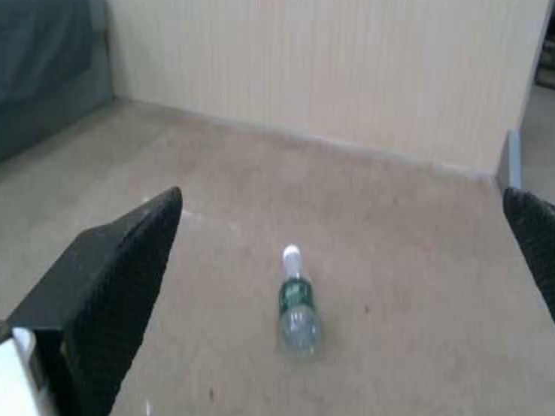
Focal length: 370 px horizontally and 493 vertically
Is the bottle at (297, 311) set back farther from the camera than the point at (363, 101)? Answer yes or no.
No.

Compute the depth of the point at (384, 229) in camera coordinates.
80.1 cm.

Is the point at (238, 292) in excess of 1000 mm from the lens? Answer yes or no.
No.

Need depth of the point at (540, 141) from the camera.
122.5 cm.

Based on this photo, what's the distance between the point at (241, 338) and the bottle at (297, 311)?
10.6 cm.

